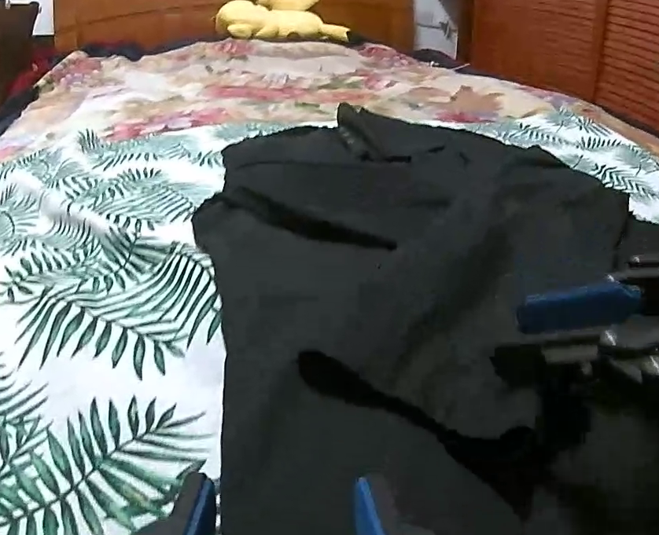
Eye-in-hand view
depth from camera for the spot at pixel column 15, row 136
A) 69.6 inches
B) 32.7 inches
B)
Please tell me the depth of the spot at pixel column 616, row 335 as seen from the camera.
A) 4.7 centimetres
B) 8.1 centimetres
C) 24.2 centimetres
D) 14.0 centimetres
D)
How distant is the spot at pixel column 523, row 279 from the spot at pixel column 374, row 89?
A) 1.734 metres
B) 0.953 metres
B)
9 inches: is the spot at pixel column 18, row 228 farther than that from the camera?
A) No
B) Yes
B)
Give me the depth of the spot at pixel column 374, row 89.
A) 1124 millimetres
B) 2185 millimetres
A)
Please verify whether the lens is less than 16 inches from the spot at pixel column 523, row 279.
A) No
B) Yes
B)
